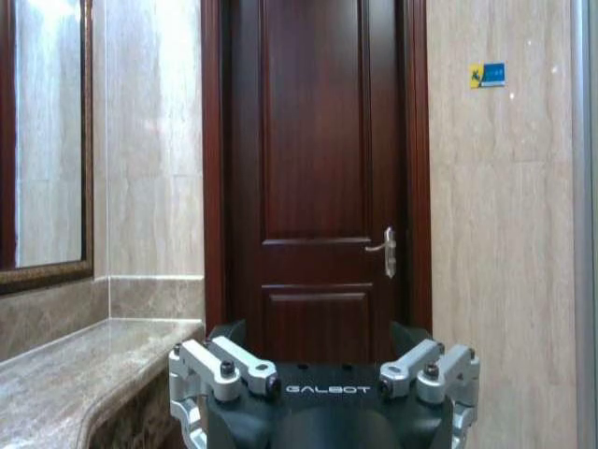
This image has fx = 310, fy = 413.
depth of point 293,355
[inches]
About 48.9 in.
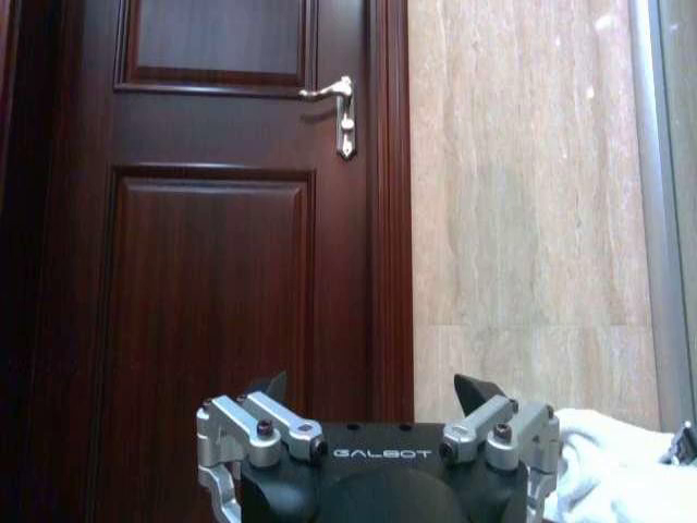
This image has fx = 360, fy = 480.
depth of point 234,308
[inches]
About 30.4 in.
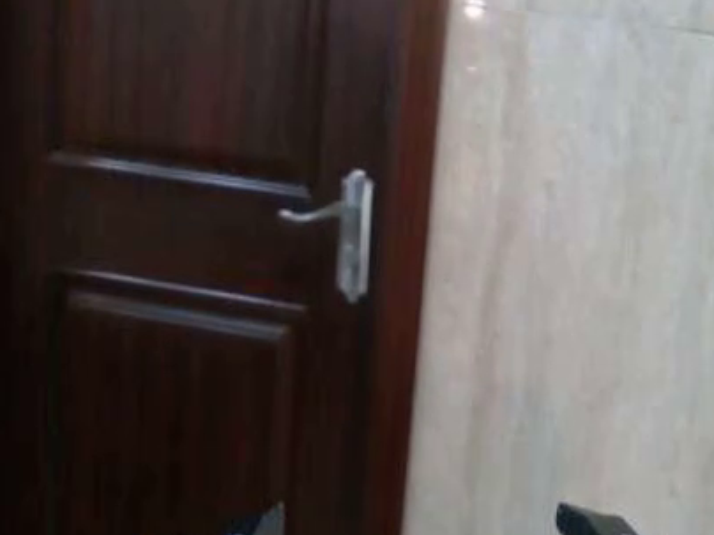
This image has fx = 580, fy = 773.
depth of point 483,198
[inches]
About 30.5 in.
